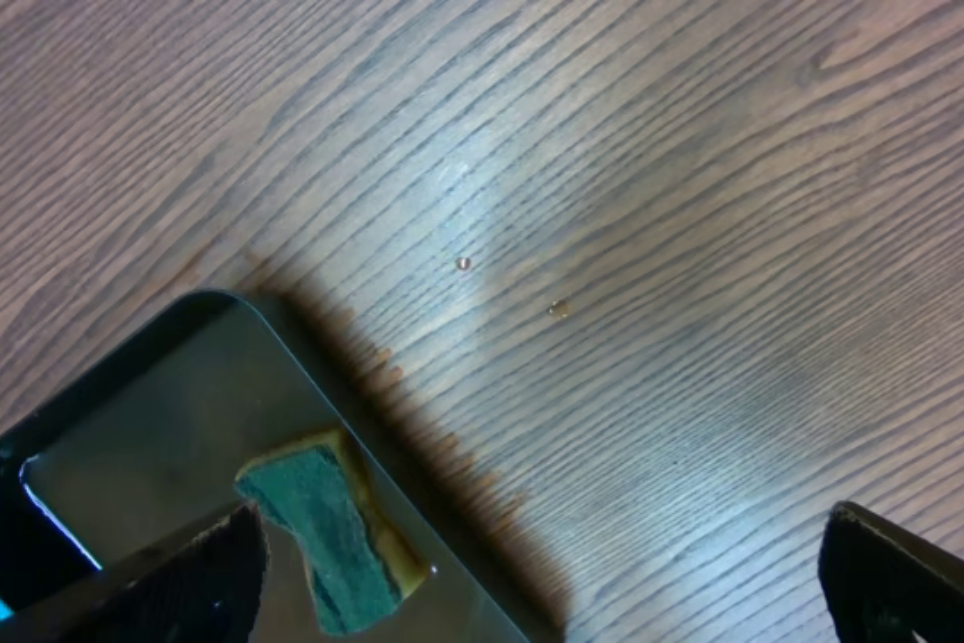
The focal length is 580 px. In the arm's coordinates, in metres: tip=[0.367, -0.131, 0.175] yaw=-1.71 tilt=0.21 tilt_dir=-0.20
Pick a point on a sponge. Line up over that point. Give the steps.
Sponge: at (306, 481)
Spot straight below the gripper: (538, 308)
Error right in the image ≈ -0.104 m
Error up in the image ≈ -0.073 m
Image right, in the arm's axes = (cos(yaw), sin(yaw)) = (cos(-1.71), sin(-1.71)) = (-0.139, -0.990)
Image up, in the arm's axes = (-sin(yaw), cos(yaw)) = (0.990, -0.139)
Move = error right × image right + error up × image up = -0.104 × (-0.139, -0.990) + (-0.073) × (0.990, -0.139) = (-0.058, 0.113) m
Target = tip + move = (0.367, -0.131) + (-0.058, 0.113) = (0.309, -0.018) m
Distance to move = √((-0.058)² + 0.113²) = 0.127 m
Already lined up (within 0.02 m)? 0.127 ≥ 0.02, so no
